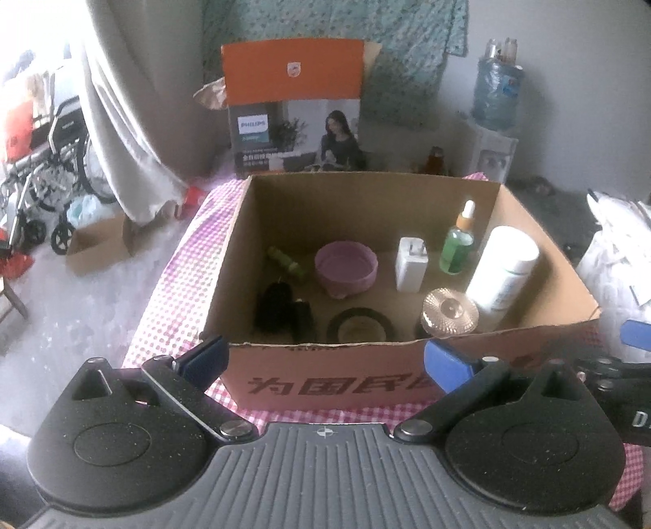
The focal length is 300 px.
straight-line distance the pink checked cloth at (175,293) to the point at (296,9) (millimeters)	1469
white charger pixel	(411,265)
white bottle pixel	(503,273)
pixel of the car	Not visible.
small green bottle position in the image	(285,263)
